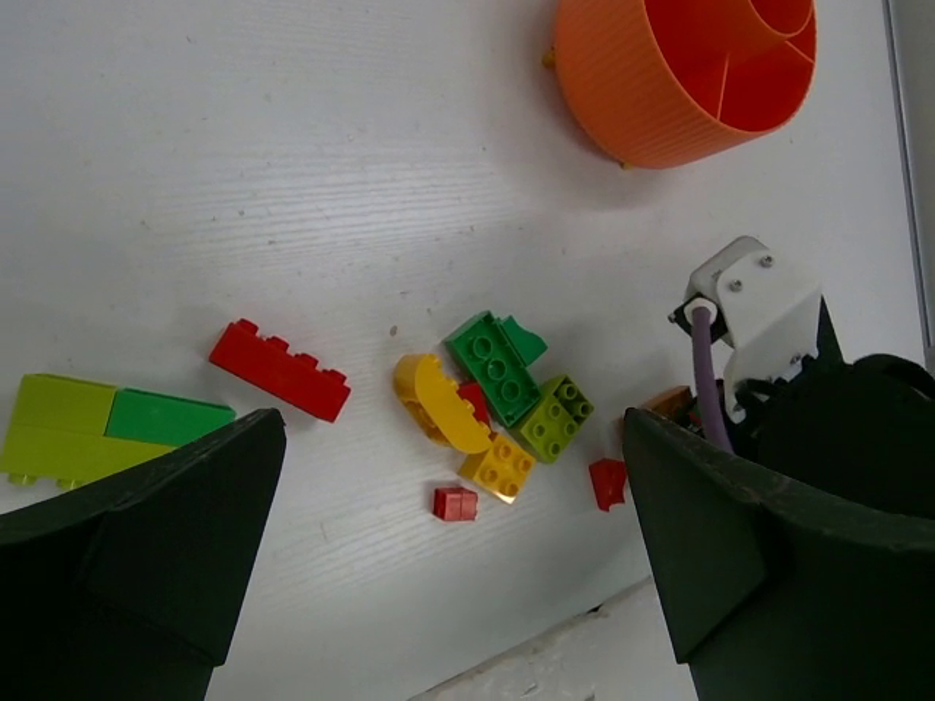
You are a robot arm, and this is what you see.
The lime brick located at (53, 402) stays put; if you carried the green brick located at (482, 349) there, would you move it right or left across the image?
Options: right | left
left
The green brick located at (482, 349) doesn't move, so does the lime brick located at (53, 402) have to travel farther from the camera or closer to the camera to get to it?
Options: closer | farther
farther
